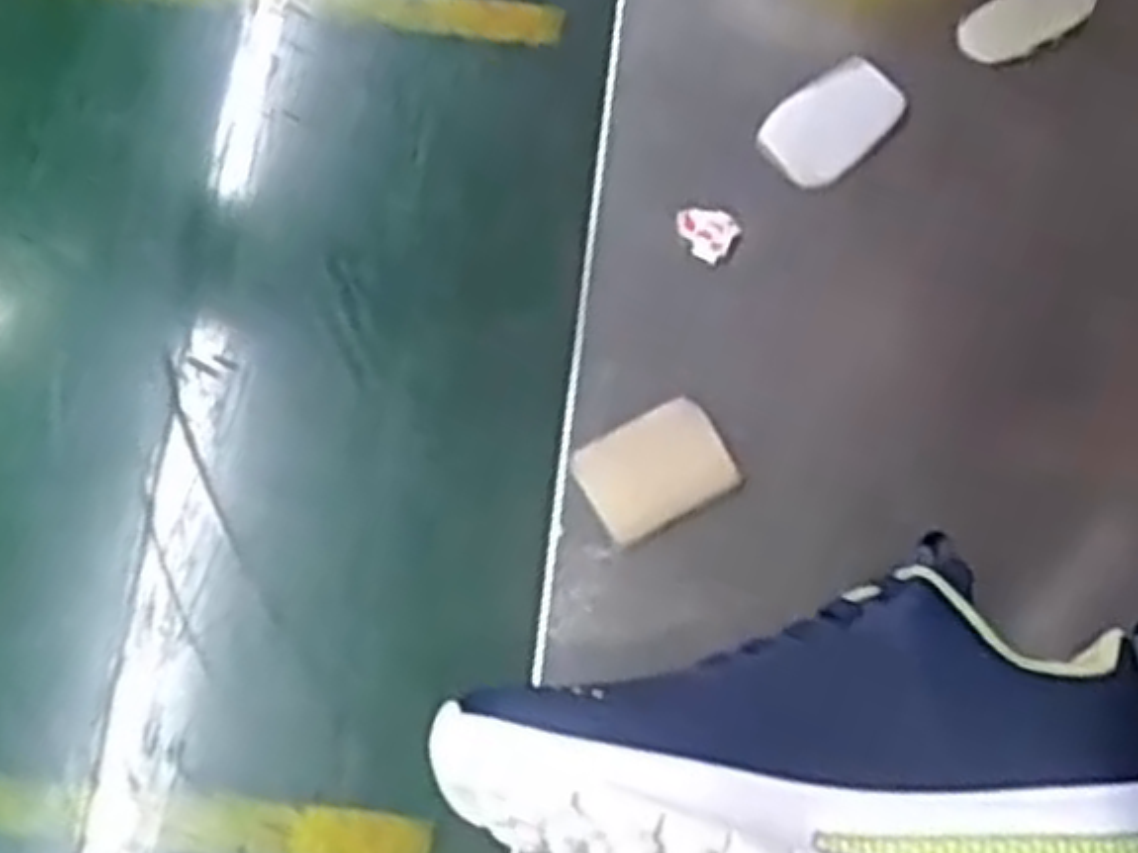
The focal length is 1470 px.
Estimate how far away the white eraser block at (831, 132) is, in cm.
60.4
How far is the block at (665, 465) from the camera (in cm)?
56.2
